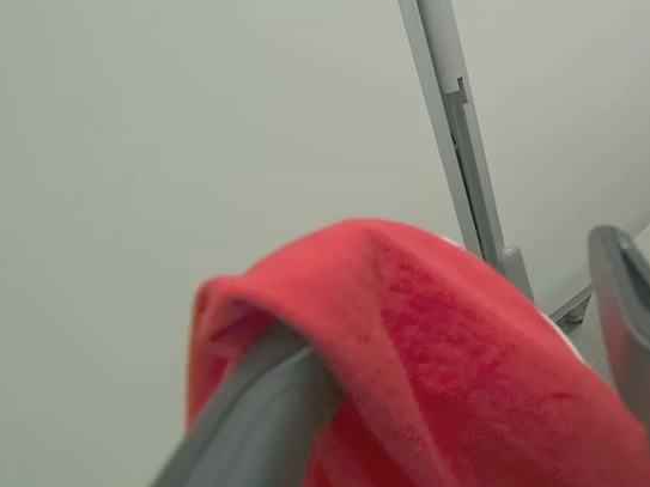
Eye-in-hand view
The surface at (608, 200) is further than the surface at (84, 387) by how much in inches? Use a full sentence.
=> The camera's distance to the surface at (608, 200) is greater than its distance to the surface at (84, 387) by 13.2 inches.
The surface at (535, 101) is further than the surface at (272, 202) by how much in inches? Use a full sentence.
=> The camera's distance to the surface at (535, 101) is greater than its distance to the surface at (272, 202) by 6.1 inches.
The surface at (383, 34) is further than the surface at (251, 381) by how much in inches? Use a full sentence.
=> The camera's distance to the surface at (383, 34) is greater than its distance to the surface at (251, 381) by 22.3 inches.
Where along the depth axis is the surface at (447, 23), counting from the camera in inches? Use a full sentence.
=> As far as I can tell, the surface at (447, 23) is 27.2 inches from the camera.
